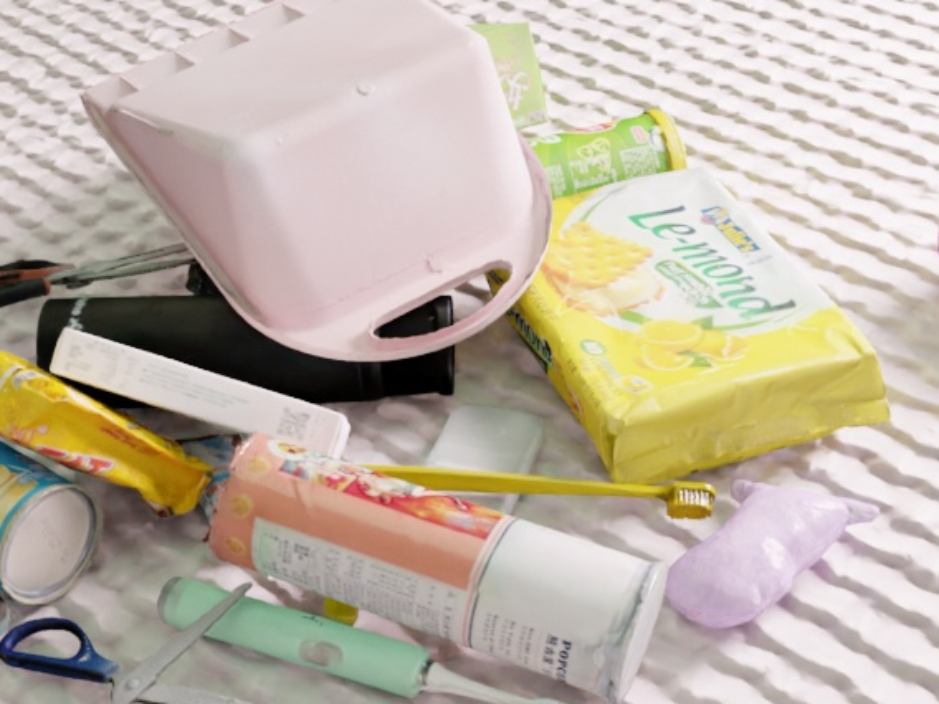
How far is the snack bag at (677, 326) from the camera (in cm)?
87.9
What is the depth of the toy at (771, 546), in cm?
76.1
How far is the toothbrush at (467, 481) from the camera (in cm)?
79.4
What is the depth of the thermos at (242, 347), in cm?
91.2
